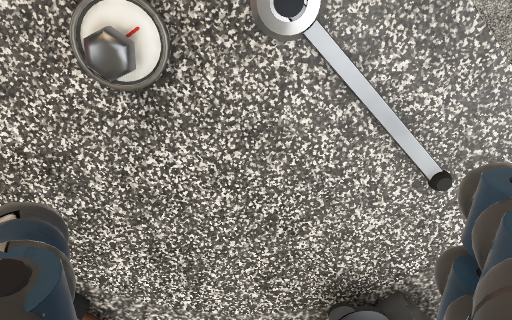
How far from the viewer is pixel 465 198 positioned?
3.94 inches

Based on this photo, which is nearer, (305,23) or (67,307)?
(67,307)

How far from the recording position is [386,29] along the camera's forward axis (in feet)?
1.123

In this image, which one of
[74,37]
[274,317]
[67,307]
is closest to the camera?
[67,307]

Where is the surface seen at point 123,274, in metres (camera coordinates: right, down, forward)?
(-0.179, 0.155, 0.463)

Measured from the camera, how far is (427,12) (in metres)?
0.337

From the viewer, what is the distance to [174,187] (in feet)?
1.345

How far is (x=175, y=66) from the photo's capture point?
35.2cm

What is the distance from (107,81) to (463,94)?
1.229 feet

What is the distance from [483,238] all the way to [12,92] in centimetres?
42.5

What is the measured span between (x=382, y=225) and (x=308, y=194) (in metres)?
0.109

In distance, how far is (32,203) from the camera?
0.104 metres

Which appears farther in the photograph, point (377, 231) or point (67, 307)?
point (377, 231)

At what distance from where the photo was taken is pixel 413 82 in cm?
36.5

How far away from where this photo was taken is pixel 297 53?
35.0 cm

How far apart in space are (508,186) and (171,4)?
12.68 inches

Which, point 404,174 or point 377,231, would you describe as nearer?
point 404,174

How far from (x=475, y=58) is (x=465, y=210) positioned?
32.8 cm

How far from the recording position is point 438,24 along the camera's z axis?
1.121 feet

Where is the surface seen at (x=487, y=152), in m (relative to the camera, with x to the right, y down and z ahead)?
(0.271, -0.009, 0.401)

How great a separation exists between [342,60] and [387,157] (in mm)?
130

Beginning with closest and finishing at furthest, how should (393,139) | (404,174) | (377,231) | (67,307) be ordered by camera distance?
(67,307) < (393,139) < (404,174) < (377,231)

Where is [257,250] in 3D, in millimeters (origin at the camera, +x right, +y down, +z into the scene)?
(2, 119, 452)
